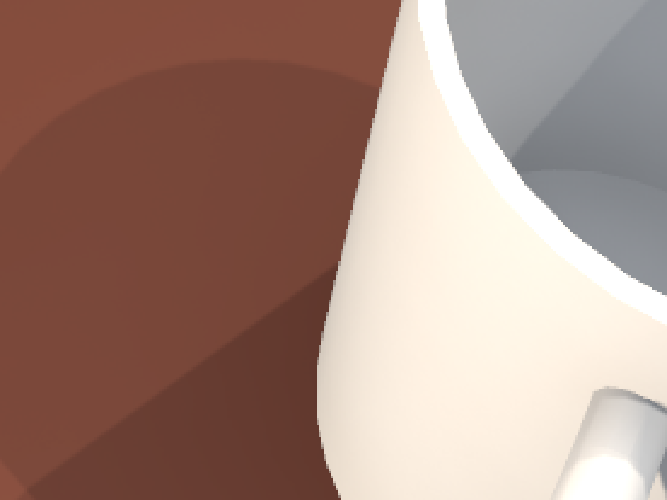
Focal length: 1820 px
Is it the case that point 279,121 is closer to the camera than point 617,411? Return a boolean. False
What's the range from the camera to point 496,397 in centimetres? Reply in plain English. The camera is separated from point 496,397 by 22 centimeters.
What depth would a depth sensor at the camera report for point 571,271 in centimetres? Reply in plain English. The distance from the camera to point 571,271 is 19 centimeters.
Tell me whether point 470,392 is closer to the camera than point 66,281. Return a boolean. True
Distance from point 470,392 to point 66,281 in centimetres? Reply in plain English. The actual distance between point 66,281 and point 470,392 is close to 10 centimeters.
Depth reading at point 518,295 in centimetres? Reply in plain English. The camera sees point 518,295 at a depth of 20 centimeters.
